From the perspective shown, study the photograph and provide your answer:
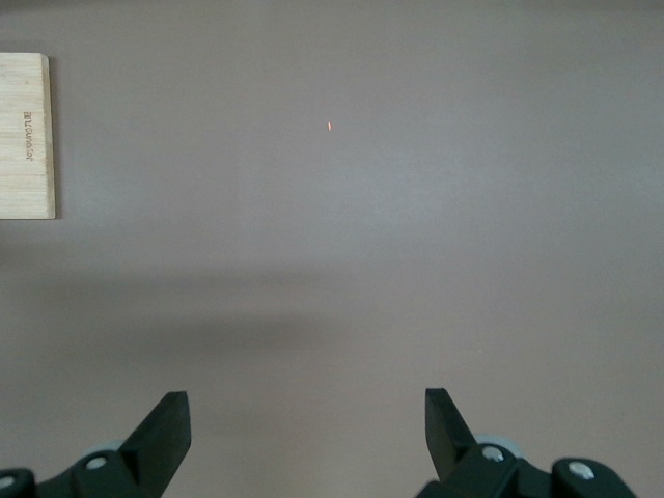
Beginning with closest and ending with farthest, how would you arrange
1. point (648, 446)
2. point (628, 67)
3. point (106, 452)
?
1. point (106, 452)
2. point (628, 67)
3. point (648, 446)

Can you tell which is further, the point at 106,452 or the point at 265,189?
the point at 265,189

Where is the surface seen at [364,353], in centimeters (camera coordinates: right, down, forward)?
(4.7, 16.0, 62.5)

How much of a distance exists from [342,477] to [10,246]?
2.080 feet

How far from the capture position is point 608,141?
59.7cm

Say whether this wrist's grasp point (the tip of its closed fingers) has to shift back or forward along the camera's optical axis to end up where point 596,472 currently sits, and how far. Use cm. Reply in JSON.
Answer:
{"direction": "back", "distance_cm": 7.1}

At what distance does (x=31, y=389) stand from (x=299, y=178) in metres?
0.54

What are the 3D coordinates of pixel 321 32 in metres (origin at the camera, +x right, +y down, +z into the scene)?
(-0.020, -0.320, 0.585)

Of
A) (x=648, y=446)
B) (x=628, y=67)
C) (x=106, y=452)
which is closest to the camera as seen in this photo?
(x=106, y=452)

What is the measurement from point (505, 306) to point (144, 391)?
0.58 m

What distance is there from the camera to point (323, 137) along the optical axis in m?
0.60

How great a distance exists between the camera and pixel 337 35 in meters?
0.59

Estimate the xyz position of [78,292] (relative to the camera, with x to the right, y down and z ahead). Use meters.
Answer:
(-0.398, 0.064, 0.618)

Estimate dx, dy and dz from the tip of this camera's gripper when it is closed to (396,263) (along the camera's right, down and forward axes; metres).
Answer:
(0.106, -0.041, 0.449)

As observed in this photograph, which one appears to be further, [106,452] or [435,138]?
[435,138]

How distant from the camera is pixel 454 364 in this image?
0.63 metres

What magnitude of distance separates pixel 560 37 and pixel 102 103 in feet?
2.25

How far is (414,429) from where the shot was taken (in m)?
0.64

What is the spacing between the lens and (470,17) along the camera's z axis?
0.58m

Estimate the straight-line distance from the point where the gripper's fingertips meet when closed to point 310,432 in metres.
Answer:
0.53

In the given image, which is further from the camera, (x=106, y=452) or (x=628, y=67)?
(x=628, y=67)

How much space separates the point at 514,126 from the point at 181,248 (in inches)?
21.05

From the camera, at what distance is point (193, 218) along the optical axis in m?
0.61

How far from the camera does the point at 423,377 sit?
2.059 feet

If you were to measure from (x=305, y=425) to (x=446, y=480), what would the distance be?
58.8 cm

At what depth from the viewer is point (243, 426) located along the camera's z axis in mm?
636

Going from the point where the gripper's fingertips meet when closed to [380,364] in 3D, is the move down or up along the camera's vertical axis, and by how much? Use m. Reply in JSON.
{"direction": "down", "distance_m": 0.118}
